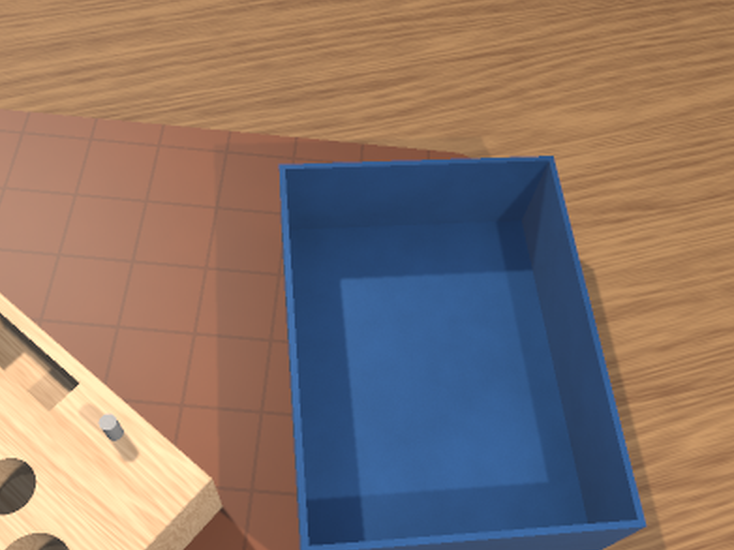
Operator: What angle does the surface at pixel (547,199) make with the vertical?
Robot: 0°
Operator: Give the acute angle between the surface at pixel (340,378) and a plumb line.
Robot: 90°
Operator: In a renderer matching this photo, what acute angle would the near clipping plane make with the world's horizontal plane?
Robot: 30°
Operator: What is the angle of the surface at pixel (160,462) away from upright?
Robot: 90°
